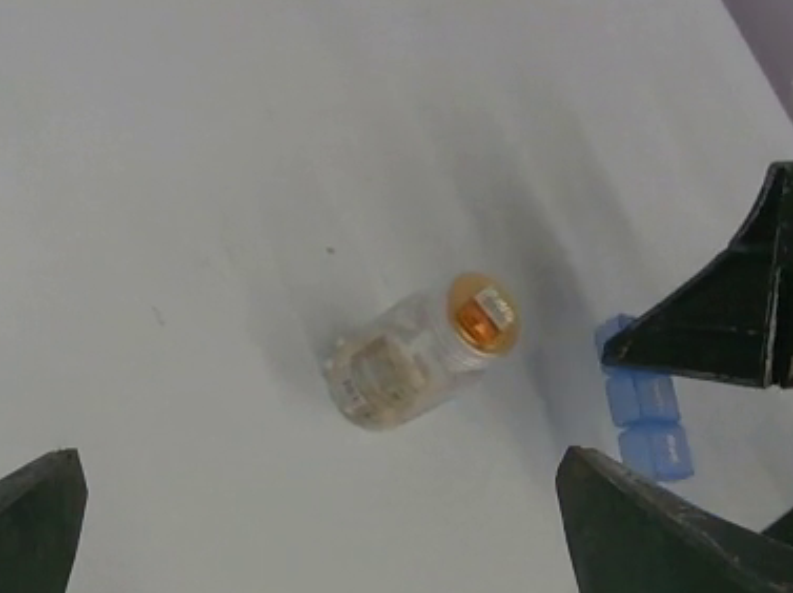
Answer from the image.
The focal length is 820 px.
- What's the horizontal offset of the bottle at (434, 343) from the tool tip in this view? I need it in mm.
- Should be 47 millimeters to the right.
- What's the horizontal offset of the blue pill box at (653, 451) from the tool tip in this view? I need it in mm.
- Should be 166 millimeters to the right.
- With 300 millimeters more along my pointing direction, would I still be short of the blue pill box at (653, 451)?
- No.
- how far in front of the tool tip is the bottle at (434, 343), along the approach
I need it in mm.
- It's 138 millimeters.
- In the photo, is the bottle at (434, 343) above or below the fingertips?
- The bottle at (434, 343) appears above the fingertips in the photo.
